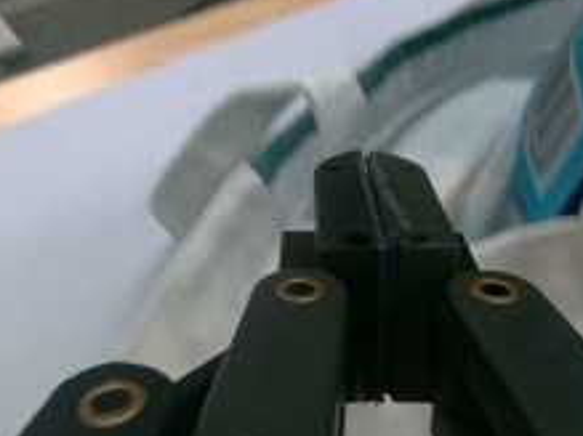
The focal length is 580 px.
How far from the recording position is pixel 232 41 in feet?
1.346

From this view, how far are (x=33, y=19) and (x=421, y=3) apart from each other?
4.270ft

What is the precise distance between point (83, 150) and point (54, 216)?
0.049 meters

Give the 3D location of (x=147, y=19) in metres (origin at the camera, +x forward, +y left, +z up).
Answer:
(1.527, 0.373, 0.518)

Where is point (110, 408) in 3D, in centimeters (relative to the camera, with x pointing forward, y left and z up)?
(6.4, 1.9, -2.1)

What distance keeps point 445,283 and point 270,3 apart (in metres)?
0.434

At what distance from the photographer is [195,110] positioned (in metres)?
0.361

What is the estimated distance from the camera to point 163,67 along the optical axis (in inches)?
15.15

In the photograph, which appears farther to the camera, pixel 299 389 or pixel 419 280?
pixel 419 280

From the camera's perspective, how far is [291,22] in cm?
43.1

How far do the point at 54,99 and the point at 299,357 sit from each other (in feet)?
1.175

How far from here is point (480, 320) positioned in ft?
0.227

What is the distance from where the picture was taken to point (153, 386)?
0.064m

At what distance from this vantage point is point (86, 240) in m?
0.295

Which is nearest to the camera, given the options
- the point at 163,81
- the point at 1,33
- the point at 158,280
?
the point at 158,280

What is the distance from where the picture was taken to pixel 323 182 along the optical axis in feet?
0.355

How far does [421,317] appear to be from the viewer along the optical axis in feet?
0.281

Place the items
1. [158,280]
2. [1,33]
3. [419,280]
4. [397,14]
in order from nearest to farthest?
[419,280]
[158,280]
[397,14]
[1,33]

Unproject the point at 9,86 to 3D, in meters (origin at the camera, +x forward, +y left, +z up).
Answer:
(0.389, 0.185, 0.087)

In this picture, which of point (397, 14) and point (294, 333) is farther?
point (397, 14)

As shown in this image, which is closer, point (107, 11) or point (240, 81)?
point (240, 81)

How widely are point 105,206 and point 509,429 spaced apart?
279 mm

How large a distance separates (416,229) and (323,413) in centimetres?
3.8
